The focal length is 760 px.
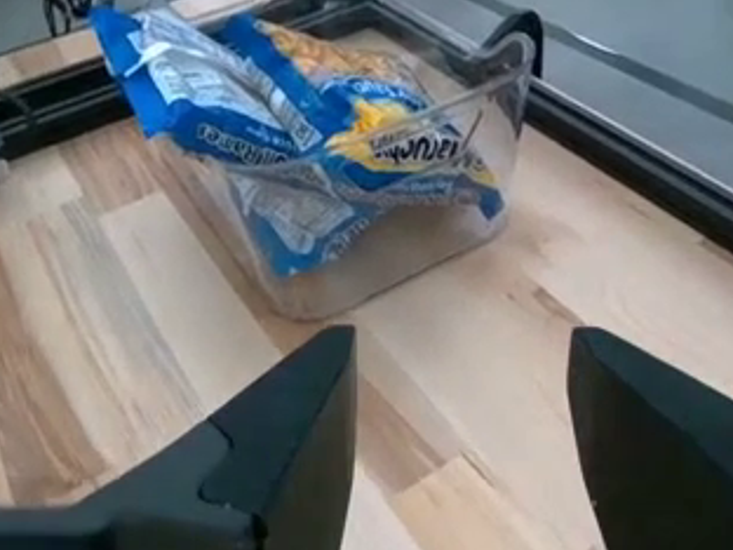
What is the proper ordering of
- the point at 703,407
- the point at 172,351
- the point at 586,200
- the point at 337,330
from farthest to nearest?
the point at 586,200, the point at 172,351, the point at 337,330, the point at 703,407

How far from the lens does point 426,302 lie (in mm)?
391

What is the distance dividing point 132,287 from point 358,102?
6.58 inches

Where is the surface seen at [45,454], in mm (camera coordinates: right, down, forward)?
(-141, 79, 344)

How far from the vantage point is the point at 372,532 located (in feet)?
0.992

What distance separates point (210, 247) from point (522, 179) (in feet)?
0.619

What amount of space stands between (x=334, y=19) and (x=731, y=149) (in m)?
1.546

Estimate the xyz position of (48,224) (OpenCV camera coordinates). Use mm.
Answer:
(-192, -31, 468)

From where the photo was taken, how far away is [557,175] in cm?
46.0

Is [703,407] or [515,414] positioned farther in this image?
[515,414]

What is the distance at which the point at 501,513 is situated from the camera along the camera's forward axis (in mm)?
303

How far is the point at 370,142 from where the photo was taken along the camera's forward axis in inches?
12.99

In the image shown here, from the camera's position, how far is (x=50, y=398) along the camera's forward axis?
1.208ft

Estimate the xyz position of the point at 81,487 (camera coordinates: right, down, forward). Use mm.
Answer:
(-120, 89, 330)

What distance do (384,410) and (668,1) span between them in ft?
8.388

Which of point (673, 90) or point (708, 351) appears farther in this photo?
point (673, 90)

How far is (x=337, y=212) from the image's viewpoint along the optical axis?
0.397 meters

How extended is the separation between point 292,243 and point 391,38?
0.898ft

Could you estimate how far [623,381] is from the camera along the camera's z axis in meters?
0.084

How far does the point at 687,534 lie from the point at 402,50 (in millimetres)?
553

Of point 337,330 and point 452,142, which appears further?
point 452,142

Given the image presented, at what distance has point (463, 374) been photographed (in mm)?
355

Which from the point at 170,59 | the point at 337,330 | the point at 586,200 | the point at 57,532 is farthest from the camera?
the point at 586,200
